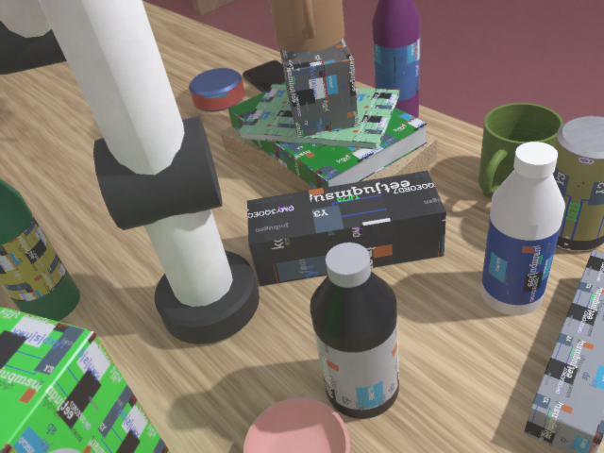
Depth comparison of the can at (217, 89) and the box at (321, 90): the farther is the can.
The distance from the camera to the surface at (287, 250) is 0.553m.
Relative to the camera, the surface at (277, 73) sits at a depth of 0.921m.
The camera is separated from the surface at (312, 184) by 0.641m.
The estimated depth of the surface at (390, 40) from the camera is 0.690m.
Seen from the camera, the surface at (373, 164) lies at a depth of 0.641m.
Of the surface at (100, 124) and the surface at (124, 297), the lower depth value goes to the surface at (100, 124).
